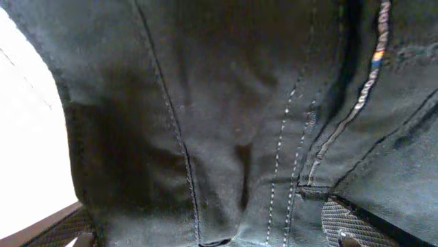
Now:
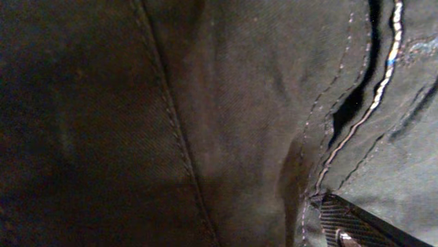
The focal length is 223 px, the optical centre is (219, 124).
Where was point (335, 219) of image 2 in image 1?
on the gripper
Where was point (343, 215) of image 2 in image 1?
on the gripper
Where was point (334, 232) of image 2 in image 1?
on the gripper
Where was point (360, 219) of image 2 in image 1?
on the gripper
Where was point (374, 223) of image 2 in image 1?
on the gripper
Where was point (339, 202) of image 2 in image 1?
on the gripper
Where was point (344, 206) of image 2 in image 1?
on the gripper
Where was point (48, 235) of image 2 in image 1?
on the gripper
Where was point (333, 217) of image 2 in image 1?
on the gripper
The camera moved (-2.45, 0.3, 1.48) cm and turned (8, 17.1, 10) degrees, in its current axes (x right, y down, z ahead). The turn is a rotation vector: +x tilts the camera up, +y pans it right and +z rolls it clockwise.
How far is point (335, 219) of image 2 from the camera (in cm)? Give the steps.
In image 1: it moves with the camera, so can't triangulate
Depth ~ 8.5 cm
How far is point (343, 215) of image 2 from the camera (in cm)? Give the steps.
In image 1: it moves with the camera, so can't triangulate
Depth ~ 8.0 cm
